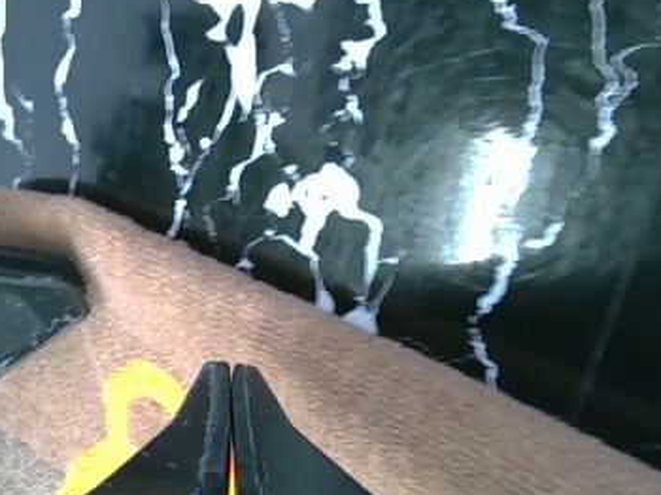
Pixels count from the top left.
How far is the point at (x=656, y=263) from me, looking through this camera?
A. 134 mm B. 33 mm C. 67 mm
A
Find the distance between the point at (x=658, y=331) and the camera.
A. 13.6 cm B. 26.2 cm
A
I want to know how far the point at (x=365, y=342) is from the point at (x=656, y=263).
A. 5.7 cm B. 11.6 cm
A
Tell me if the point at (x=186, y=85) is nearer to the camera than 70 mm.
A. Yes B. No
B
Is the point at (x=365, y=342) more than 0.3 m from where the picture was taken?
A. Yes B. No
B
